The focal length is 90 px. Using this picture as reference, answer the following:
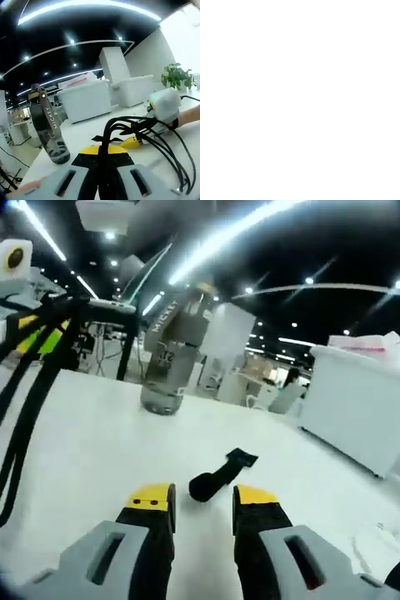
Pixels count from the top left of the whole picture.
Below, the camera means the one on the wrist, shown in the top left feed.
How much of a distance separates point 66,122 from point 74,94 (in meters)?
0.34

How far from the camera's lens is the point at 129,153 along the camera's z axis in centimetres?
18.9

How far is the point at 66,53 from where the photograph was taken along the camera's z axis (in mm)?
2992

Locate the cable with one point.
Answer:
(150, 137)

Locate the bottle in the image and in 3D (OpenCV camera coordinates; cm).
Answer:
(48, 129), at (-12.6, 7.0, 17.8)

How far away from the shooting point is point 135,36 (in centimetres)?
250.2

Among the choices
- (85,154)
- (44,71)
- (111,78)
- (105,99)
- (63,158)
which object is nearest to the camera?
(85,154)

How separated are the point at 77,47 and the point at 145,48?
263.3cm

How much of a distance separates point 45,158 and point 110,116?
1.595ft

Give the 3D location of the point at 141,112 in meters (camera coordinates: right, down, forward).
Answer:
(0.250, 0.077, 0.487)

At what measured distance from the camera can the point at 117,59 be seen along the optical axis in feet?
9.74

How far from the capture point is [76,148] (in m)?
0.28

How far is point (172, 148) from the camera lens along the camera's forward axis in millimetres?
132

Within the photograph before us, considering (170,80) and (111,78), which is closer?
(170,80)

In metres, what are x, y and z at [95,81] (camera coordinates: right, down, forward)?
(-0.037, -0.143, 0.669)

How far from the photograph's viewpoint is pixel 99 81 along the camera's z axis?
2.206 feet

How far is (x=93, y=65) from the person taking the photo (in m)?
4.75

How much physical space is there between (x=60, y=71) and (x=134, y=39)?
3879 mm

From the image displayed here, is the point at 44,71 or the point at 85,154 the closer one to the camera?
the point at 85,154
